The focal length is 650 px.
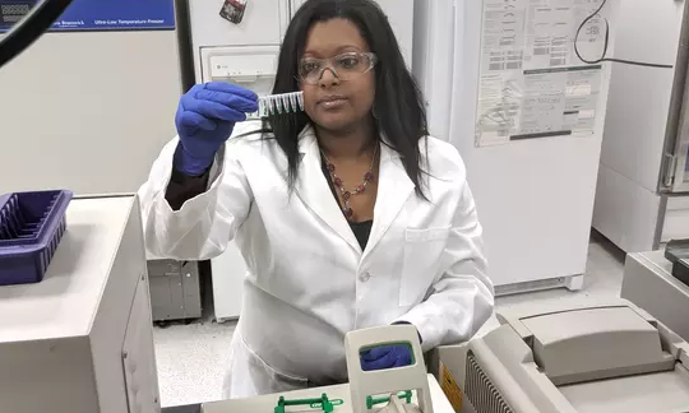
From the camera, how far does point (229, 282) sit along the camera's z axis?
8.62 feet

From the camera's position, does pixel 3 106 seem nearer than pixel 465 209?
No

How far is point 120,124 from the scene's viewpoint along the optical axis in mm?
2387

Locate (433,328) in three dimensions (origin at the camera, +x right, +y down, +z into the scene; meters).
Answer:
(0.17, 0.23, 1.24)

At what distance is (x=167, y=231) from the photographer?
115 centimetres

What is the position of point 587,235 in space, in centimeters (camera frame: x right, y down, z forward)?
(109, 13, 293)

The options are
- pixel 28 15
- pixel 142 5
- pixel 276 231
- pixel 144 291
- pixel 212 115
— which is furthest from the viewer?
pixel 142 5

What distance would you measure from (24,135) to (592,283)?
8.31ft

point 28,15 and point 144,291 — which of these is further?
point 144,291

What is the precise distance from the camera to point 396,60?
4.65 ft

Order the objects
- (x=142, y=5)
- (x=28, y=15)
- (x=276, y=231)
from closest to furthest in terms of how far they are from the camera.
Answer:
(x=28, y=15) → (x=276, y=231) → (x=142, y=5)

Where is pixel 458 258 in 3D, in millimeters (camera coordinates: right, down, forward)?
(243, 110, 1391)

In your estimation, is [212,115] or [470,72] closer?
[212,115]

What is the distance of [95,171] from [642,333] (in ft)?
6.75

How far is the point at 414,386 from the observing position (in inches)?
30.1

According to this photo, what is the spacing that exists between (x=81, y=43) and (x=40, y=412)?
2.06m

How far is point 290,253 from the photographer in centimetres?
130

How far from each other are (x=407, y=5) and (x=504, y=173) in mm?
814

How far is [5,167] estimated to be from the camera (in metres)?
2.37

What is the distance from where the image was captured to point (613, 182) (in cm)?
335

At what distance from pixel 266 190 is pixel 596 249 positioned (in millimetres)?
2635

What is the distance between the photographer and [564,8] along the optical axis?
2.57m

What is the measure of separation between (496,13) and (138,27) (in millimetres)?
1334
